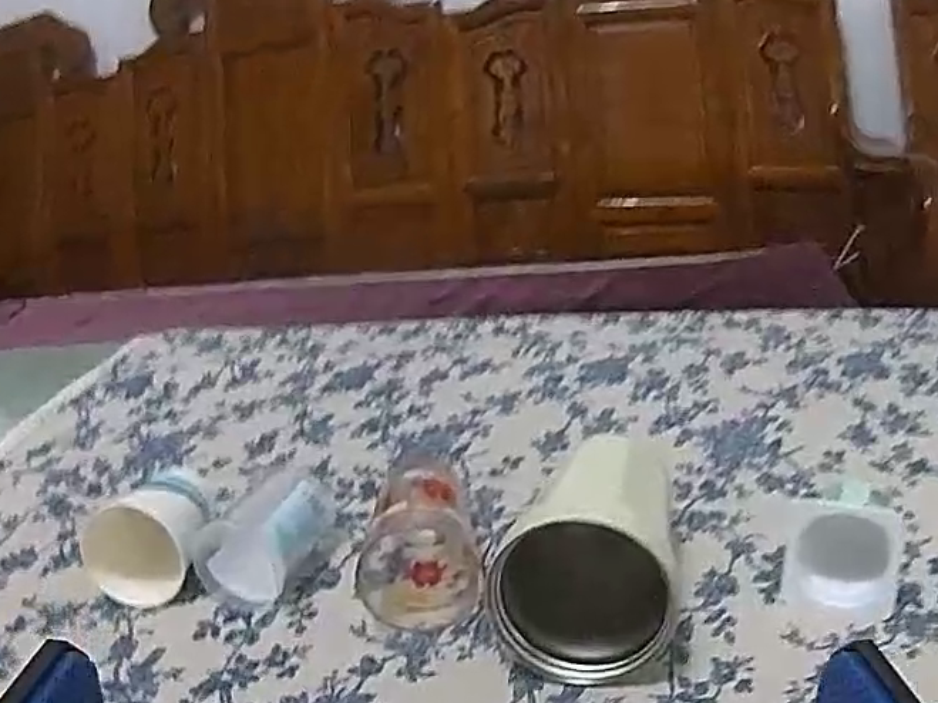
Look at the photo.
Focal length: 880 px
1. In the horizontal range covered by the white paper cup at <140, 541> and the small white cup at <844, 555>, is the white paper cup at <140, 541> at the right or left end?
left
2. Suppose the white paper cup at <140, 541> was accidentally set down in the cream steel-lined mug's spot. To return it, should it go right or left in this view?
left
3. If the small white cup at <844, 555> rolls and bumps the cream steel-lined mug, does the cream steel-lined mug get pushed left or right as the camera sees it?
left
